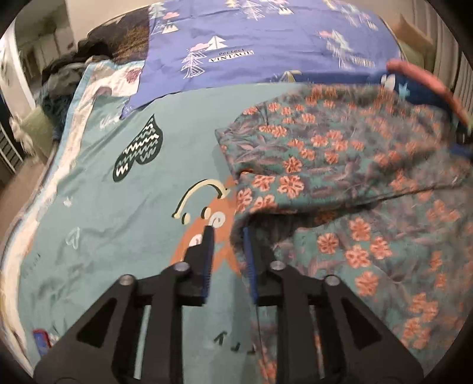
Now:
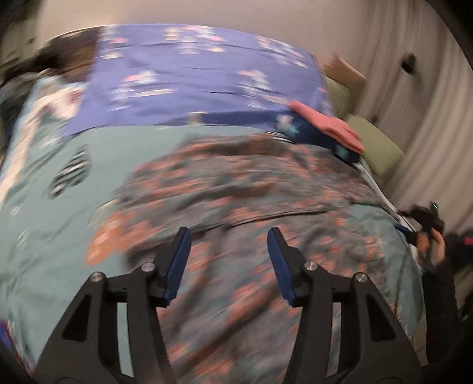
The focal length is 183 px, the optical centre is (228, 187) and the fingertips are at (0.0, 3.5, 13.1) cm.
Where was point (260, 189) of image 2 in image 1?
[412, 151]
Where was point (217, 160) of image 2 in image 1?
[350, 111]
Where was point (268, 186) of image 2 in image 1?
[416, 149]
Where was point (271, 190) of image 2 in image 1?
[422, 155]
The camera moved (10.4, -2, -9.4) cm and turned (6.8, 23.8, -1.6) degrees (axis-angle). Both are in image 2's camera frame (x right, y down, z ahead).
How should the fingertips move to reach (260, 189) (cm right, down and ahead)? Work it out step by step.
Same point in image 1: (412, 151)
Lens distortion: too large to triangulate
Depth ≈ 31.3 cm
Right of the camera = (x − centre x) × depth ÷ focal length = (260 − 228) × 31.3 ÷ 183 = 5.5 cm
Down from the camera = (y − centre y) × depth ÷ focal length = (189 − 187) × 31.3 ÷ 183 = 0.3 cm
Offset = (right, down, depth) − fingertips = (5.5, 0.3, 31.3) − (0.0, 3.5, 13.1) = (5.5, -3.2, 18.2) cm
Would the fingertips close on that exact spot? no
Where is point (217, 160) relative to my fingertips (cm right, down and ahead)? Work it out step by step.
Same point in image 1: (350, 111)
Lens distortion: too large to triangulate
Depth ≈ 36.7 cm
Right of the camera = (x − centre x) × depth ÷ focal length = (217 − 228) × 36.7 ÷ 183 = -2.2 cm
Down from the camera = (y − centre y) × depth ÷ focal length = (160 − 187) × 36.7 ÷ 183 = -5.4 cm
Offset = (right, down, depth) − fingertips = (-2.2, -5.4, 36.7) − (0.0, 3.5, 13.1) = (-2.2, -8.9, 23.6) cm
Would the fingertips close on that exact spot? no
